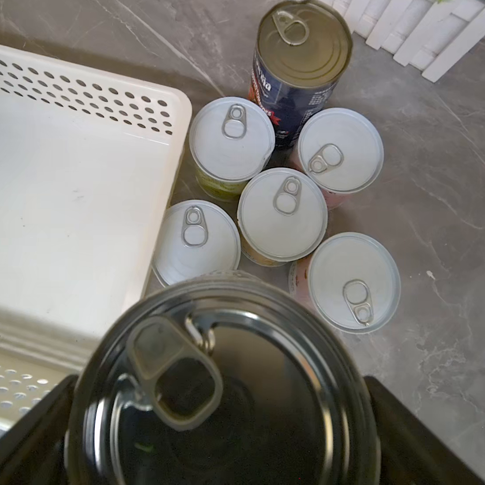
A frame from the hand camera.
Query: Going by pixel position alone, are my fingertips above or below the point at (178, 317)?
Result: Below
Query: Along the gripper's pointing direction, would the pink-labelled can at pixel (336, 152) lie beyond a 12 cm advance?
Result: Yes
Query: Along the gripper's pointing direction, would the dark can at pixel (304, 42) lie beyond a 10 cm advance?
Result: Yes
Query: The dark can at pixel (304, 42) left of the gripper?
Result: No
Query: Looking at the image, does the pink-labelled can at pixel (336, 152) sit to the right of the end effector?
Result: Yes
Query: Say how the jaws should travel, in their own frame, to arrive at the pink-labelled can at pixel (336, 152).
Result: Right: 10.5 cm, then up: 2.2 cm, then forward: 19.9 cm
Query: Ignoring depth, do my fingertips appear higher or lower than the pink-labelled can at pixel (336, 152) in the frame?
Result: Lower
